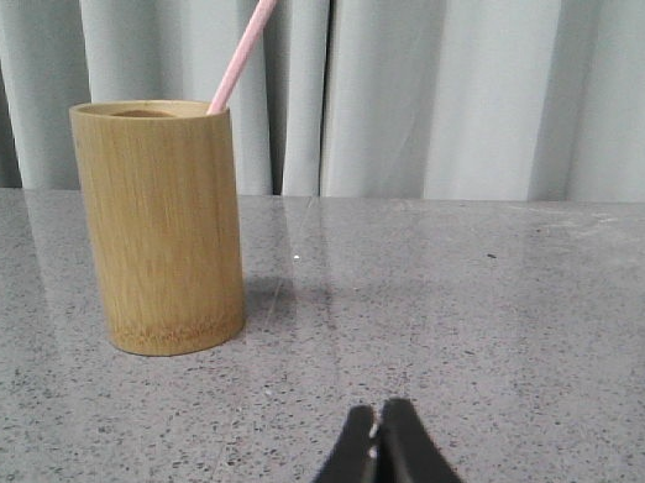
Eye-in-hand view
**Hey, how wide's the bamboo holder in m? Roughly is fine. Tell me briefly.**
The bamboo holder: about 0.07 metres.

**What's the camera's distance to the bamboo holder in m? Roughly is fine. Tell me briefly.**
Estimated at 0.30 metres.

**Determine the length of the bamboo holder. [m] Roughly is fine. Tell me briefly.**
0.15 metres.

